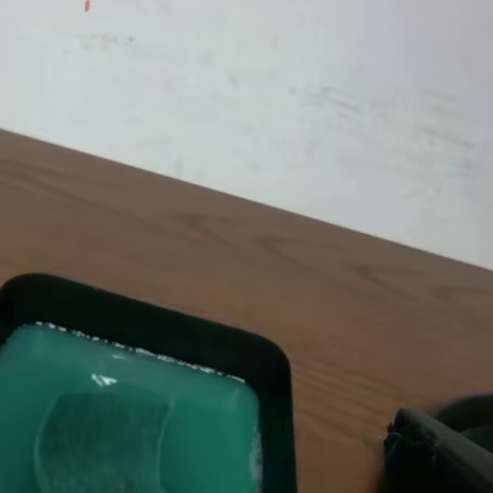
State the lateral offset of the green sponge at pixel (102, 430) with respect to the gripper tips. (Unit: cm) Format: JSON Positive means right.
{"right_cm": -4.5}
would 20 cm of forward travel leave the gripper short of the green sponge at pixel (102, 430)
Format: JSON
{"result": false}
